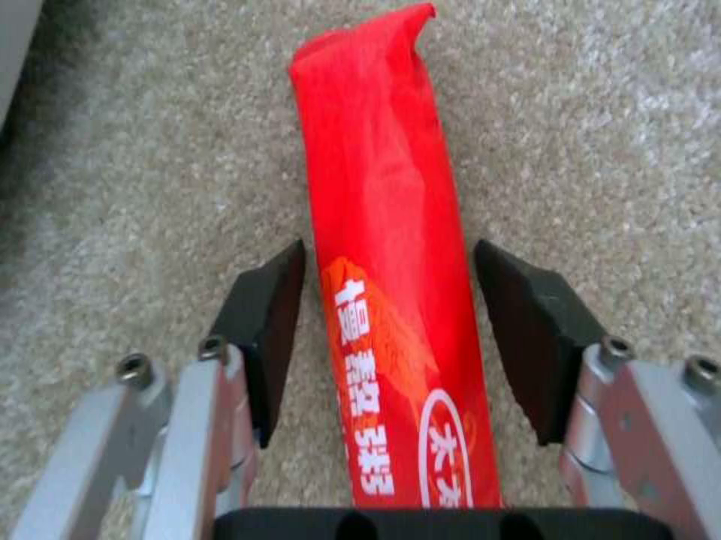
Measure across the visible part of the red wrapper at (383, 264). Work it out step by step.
Physical size ≈ 4.3 cm
Edge pixels: (321, 273), (464, 254)
Size in the image = √((464 − 321)² + (273 − 254)²) = 144 px
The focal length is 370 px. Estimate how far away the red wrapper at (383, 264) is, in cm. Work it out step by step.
Depth = focal length × physical size / size in the image = 370 × 4.3 / 144 = 11.0 cm
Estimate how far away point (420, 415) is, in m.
0.095
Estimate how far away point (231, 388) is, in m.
0.076
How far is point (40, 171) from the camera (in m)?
0.148
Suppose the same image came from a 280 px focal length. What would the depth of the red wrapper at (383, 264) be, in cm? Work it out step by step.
Depth = focal length × physical size / size in the image = 280 × 4.3 / 144 = 8.4 cm
